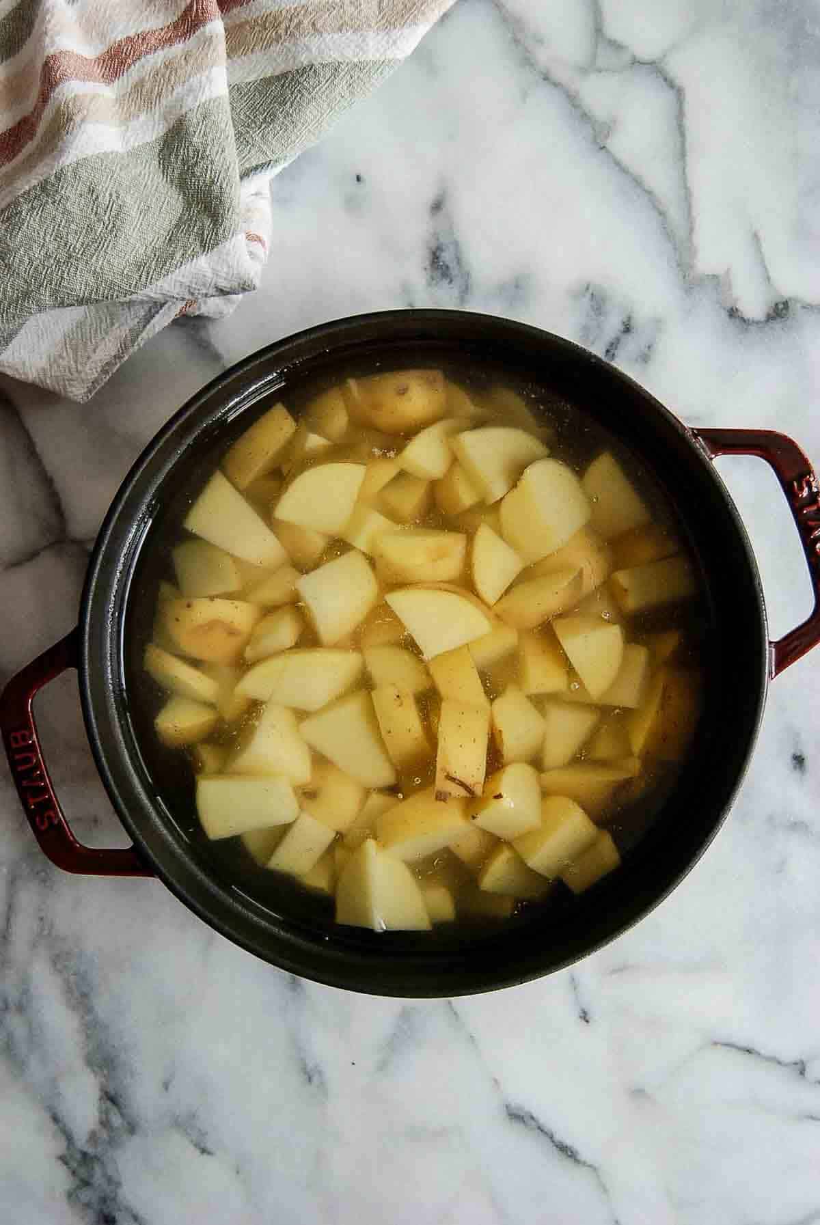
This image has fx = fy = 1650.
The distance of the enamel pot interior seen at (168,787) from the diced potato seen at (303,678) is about 2.7 inches.
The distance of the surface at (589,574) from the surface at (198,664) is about 5.7 inches.
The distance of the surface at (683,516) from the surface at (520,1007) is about 8.6 inches.
